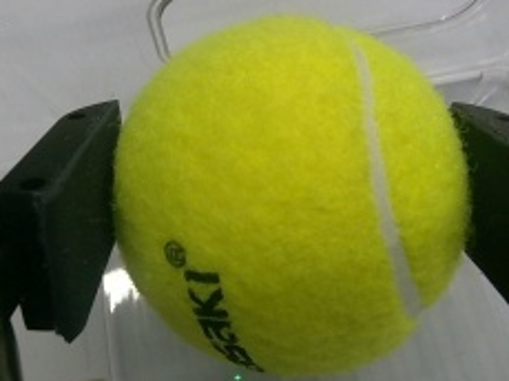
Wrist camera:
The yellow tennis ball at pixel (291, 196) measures 6.5 centimetres across.
